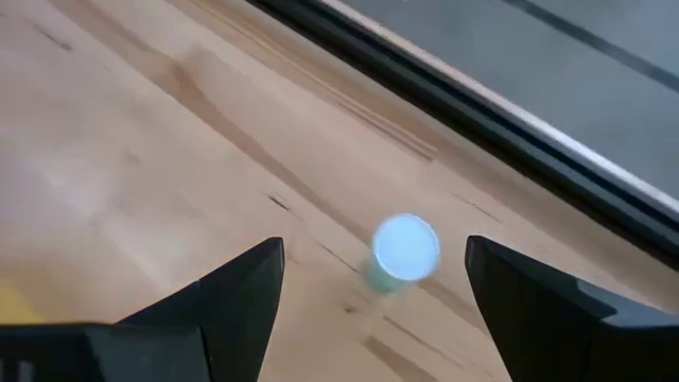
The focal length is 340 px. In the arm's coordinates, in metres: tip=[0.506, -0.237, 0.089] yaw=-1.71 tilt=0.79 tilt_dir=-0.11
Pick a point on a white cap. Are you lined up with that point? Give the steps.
White cap: at (406, 250)
Where the gripper would land if it went straight down: (369, 286)
Gap right in the picture ~ 0.012 m
Gap up in the picture ~ 0.006 m
Picture right, in the arm's axes = (cos(yaw), sin(yaw)) = (cos(-1.71), sin(-1.71)) = (-0.139, -0.990)
Picture up, in the arm's axes = (-sin(yaw), cos(yaw)) = (0.990, -0.139)
Move = gap right * picture right + gap up * picture up = 0.012 * (-0.139, -0.990) + 0.006 * (0.990, -0.139) = (0.004, -0.013) m
Goal = tip + move = (0.506, -0.237) + (0.004, -0.013) = (0.510, -0.250) m
Distance to move = sqrt(0.004**2 + (-0.013)**2) = 0.014 m
Lined up (within 0.02 m)? 0.014 < 0.02, so yes
